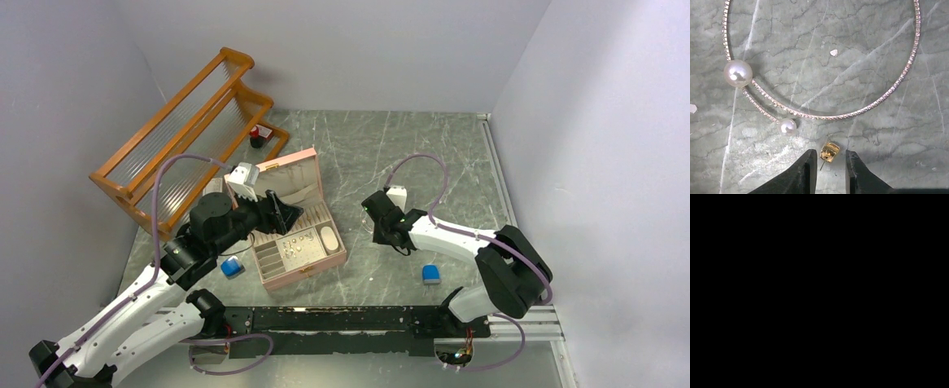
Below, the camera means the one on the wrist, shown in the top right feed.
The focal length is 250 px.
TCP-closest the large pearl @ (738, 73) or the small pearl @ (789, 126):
The small pearl
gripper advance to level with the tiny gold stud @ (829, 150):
0.4 inches
